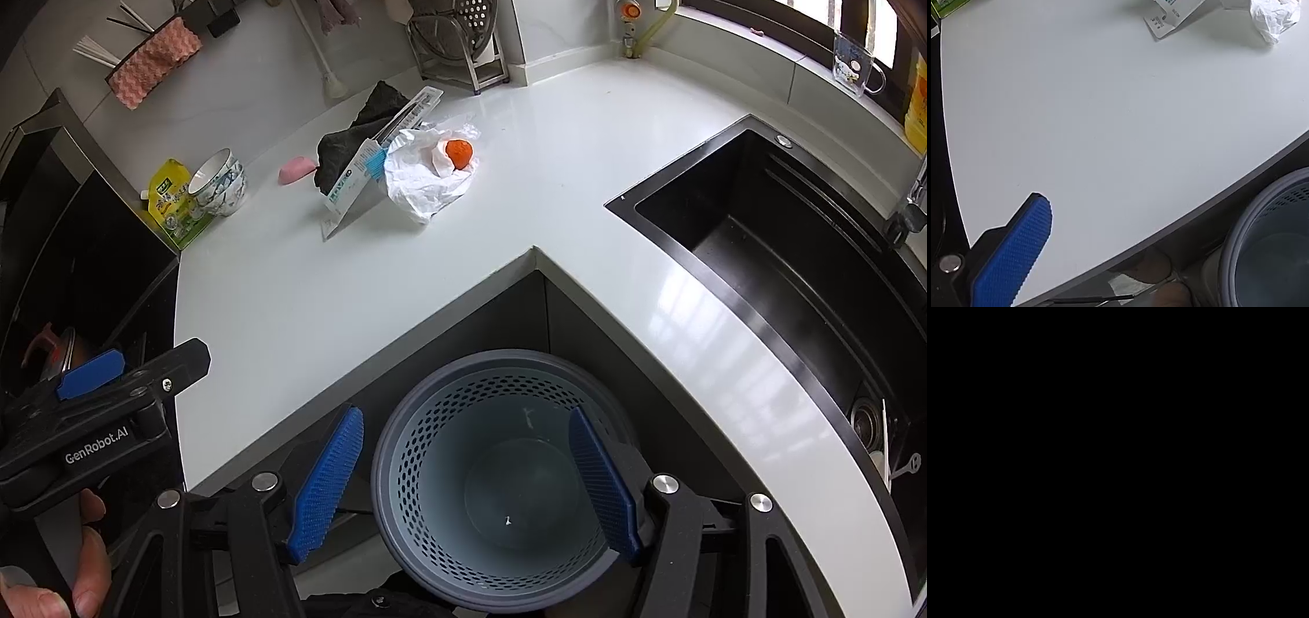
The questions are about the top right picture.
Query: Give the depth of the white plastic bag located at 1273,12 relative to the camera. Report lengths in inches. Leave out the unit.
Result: 12.4
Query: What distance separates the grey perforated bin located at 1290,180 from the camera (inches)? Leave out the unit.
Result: 13.1
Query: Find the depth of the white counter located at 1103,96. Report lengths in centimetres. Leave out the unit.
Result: 35.9
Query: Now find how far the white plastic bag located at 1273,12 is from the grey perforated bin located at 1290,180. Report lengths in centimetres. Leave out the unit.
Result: 19.9
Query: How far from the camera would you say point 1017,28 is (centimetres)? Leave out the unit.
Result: 45.2
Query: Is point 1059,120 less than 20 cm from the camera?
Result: Nope.
